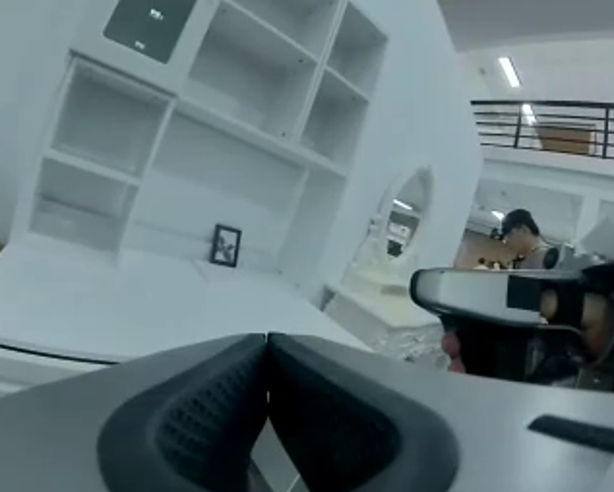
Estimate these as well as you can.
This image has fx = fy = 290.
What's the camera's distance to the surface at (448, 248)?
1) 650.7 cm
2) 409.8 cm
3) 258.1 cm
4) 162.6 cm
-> 3) 258.1 cm
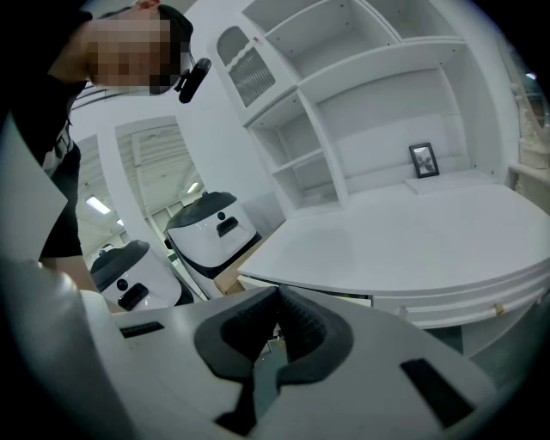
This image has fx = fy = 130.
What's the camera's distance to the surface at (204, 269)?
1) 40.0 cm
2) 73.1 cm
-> 2) 73.1 cm
